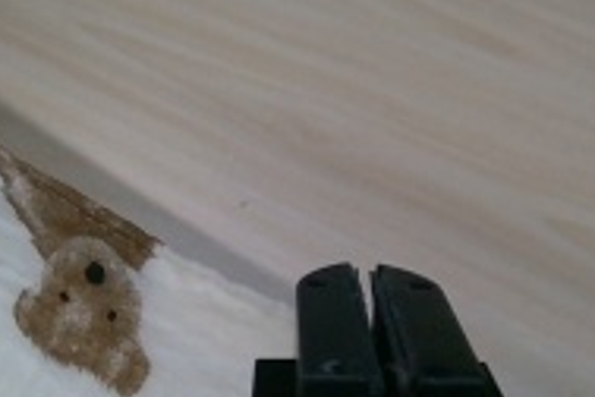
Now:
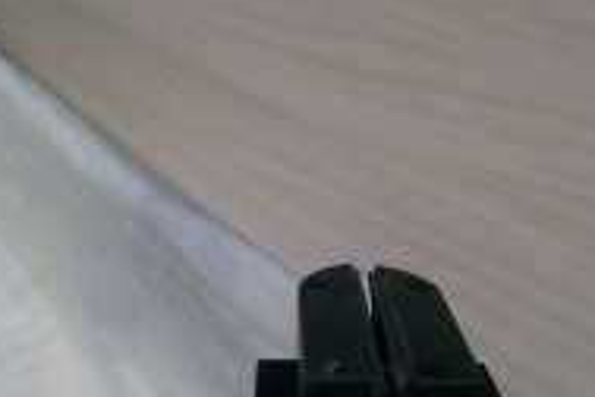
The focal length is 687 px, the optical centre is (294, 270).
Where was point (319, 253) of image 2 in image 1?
out of view
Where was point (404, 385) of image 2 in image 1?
on the gripper
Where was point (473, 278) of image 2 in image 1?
out of view
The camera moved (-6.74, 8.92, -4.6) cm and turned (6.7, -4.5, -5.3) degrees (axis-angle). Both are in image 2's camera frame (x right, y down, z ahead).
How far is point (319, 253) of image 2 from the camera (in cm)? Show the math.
In image 1: out of view, so can't triangulate
Depth ≈ 20.4 cm
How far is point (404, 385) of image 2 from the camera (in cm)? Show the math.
In image 1: it moves with the camera, so can't triangulate
Depth ≈ 7.5 cm
